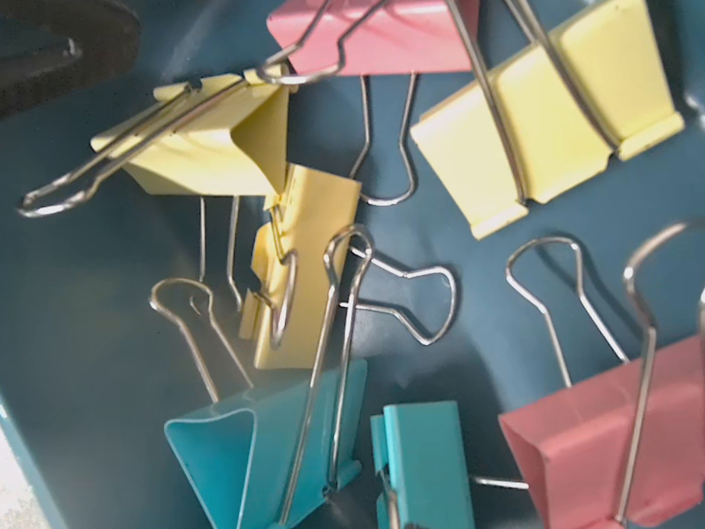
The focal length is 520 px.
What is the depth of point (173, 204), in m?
0.17
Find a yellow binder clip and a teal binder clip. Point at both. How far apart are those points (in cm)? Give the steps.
Yellow binder clip: pixel (572, 104), depth ≈ 10.9 cm
Teal binder clip: pixel (266, 446), depth ≈ 11.4 cm
Difference across the image ≈ 9.4 cm
Depth difference = 11.4 - 10.9 = 0.5 cm
Straight-line distance = sqrt(difference across the image^2 + depth difference^2) = sqrt(9.4^2 + 0.5^2) = 9.4 cm
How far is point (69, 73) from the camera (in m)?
0.14
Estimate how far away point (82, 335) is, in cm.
13.3
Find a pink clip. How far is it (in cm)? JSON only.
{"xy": [406, 40], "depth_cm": 12.4}
